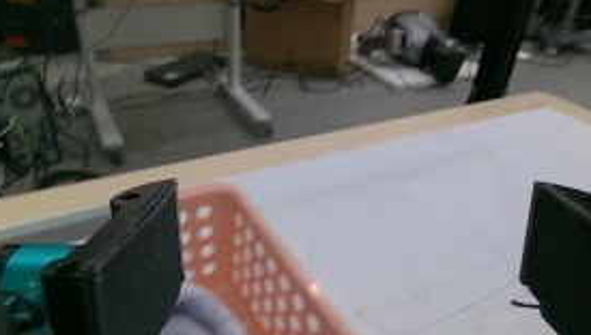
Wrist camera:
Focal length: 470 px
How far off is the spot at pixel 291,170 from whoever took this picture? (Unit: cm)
It's roughly 47.9 centimetres from the lens.
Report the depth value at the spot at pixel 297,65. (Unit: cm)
Roughly 249.3 centimetres.
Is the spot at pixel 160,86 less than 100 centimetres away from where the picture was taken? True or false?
false
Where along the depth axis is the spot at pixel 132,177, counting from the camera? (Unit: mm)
465 millimetres, roughly.
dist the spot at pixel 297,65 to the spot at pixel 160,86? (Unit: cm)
72.0 centimetres or so.
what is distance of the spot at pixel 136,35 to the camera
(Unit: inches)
About 75.2 inches.
